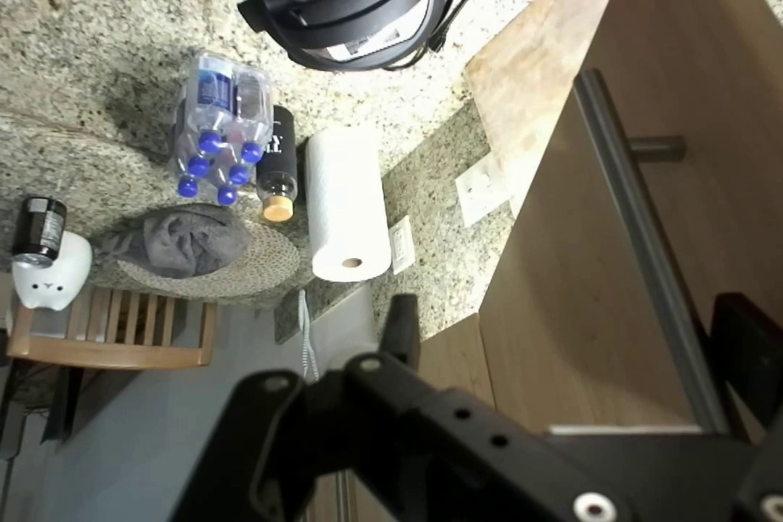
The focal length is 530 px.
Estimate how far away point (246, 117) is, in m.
0.884
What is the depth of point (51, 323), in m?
1.398
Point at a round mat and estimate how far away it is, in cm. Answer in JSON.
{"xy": [279, 262], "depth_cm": 130.6}
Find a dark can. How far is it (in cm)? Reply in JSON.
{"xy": [40, 228], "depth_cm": 91.9}
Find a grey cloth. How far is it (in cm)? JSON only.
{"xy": [192, 243], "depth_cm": 107.1}
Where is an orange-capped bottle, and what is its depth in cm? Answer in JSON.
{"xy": [278, 163], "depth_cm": 97.6}
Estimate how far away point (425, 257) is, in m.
1.116
